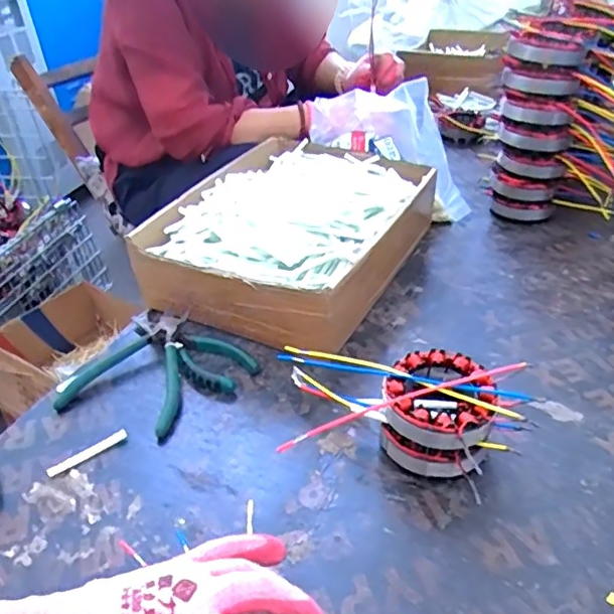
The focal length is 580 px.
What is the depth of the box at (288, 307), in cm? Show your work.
Opposite edges: (125, 238), (423, 236)
Actual size ≈ 35.5 cm
Apparent size = √((423 - 125)² + (238 - 236)²) = 298 px
Depth = focal length · actual size / apparent size = 580 · 35.5 / 298 = 69.1 cm
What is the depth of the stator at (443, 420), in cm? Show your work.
Opposite edges: (385, 412), (493, 413)
Actual size ≈ 8.6 cm
Apparent size = √((493 - 385)² + (413 - 412)²) = 108 px
Depth = focal length · actual size / apparent size = 580 · 8.6 / 108 = 46.2 cm
